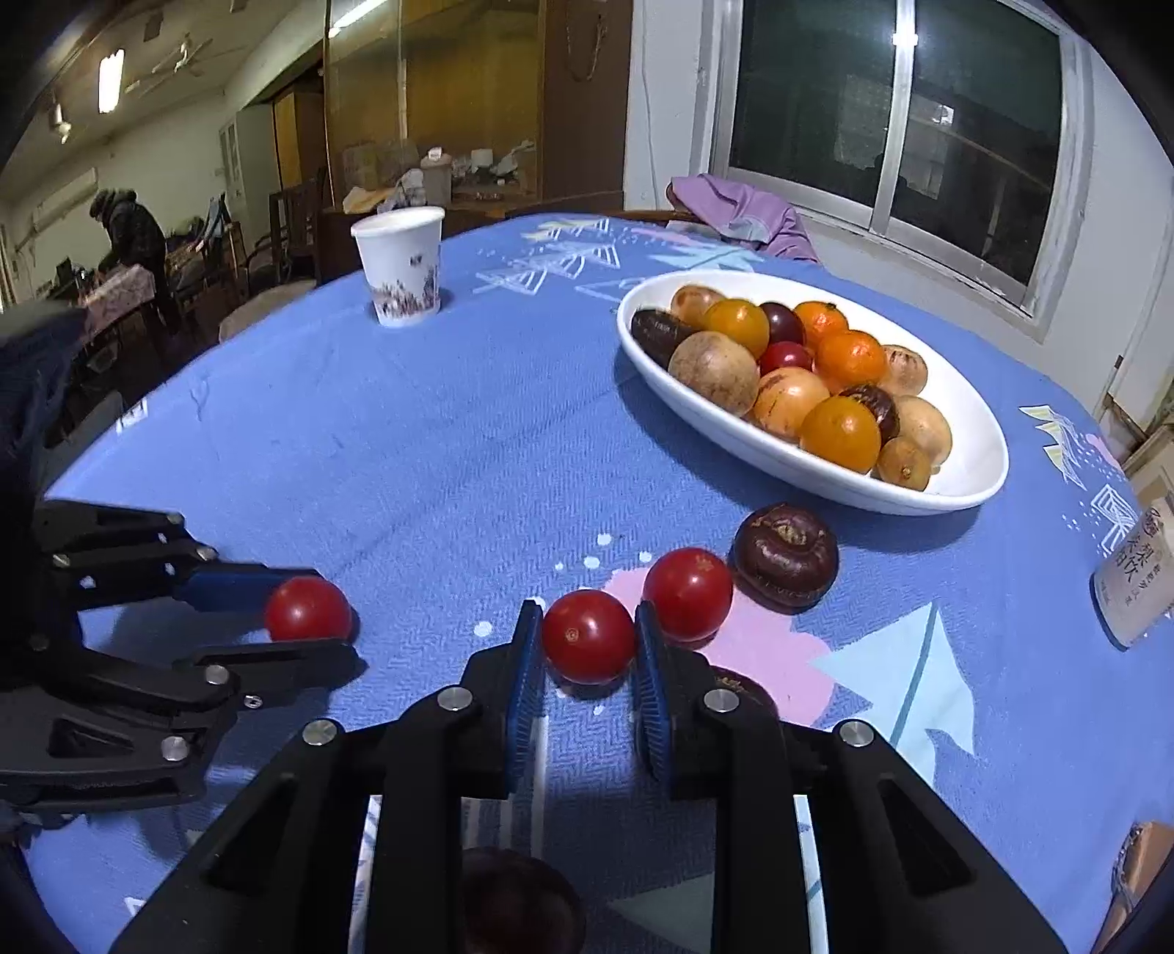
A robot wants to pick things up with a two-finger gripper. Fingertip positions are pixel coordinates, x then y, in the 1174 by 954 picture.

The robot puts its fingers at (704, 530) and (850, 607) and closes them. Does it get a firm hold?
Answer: Yes

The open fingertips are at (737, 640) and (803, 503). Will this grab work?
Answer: Yes

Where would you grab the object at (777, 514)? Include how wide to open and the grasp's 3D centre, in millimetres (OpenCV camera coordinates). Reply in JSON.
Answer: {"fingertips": [[712, 523], [847, 607]], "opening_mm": 64, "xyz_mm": [73, 25, 162]}

